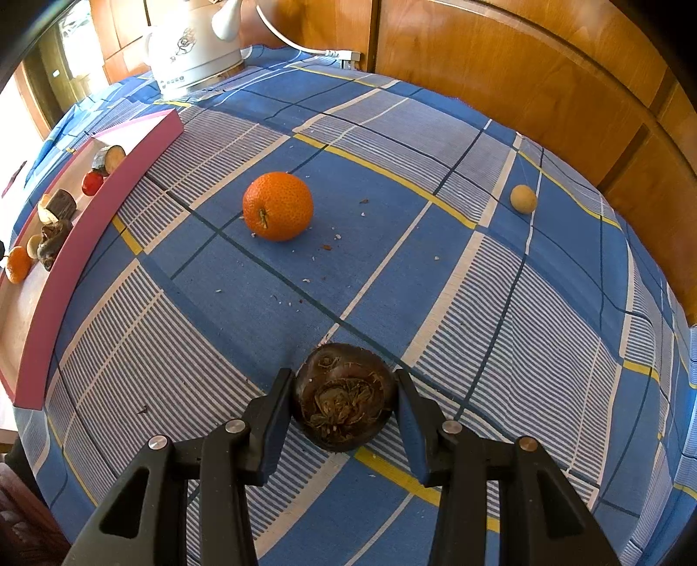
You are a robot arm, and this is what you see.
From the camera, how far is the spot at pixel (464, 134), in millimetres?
approx. 213 millimetres
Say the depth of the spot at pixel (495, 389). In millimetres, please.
approx. 122 millimetres
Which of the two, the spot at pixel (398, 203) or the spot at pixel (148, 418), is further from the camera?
the spot at pixel (398, 203)
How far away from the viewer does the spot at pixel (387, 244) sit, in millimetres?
approx. 155 millimetres
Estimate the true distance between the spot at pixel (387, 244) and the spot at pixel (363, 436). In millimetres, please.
approx. 106 millimetres
